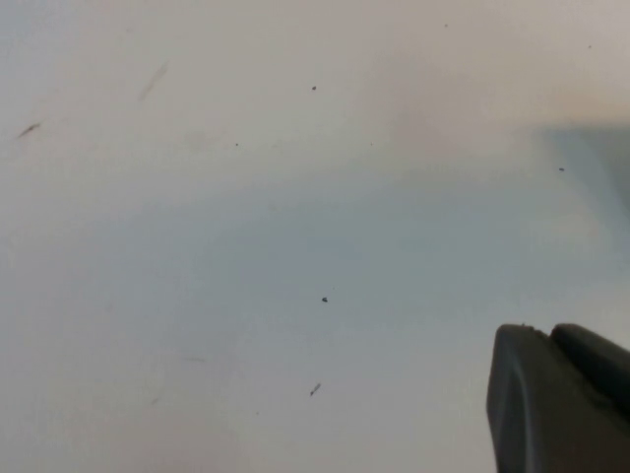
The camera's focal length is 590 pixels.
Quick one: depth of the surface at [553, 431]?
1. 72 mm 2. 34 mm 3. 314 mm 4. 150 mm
1.
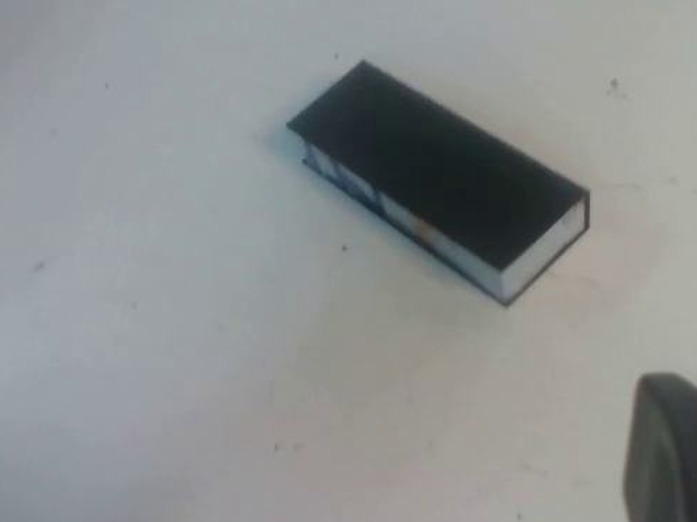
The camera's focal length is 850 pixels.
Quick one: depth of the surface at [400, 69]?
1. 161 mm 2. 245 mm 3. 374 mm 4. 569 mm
4.
